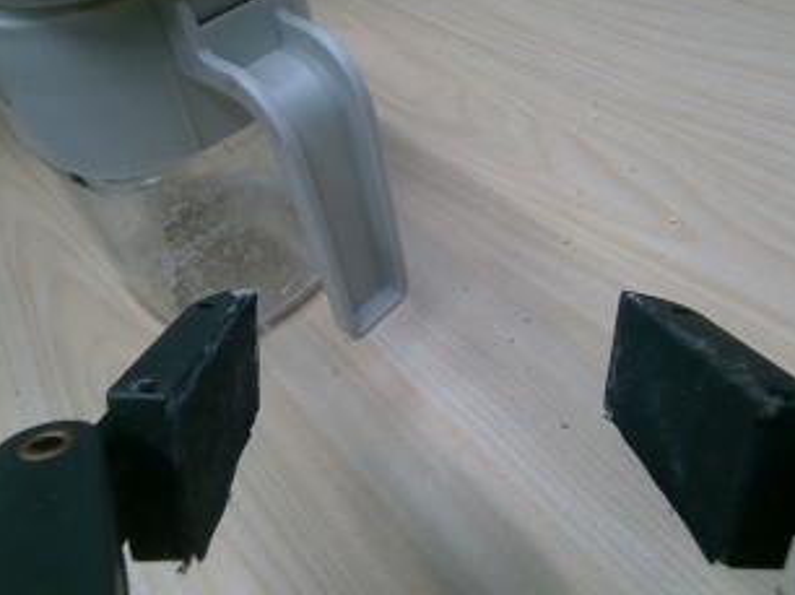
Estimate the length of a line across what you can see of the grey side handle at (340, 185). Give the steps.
True span: about 7.5 cm
Opposite edges: (234, 12), (404, 289)
Span in pixels = sqrt((404 - 234)^2 + (289 - 12)^2) = 325 px
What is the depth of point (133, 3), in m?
0.10
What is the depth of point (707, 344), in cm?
7.7
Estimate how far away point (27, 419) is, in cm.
16.8
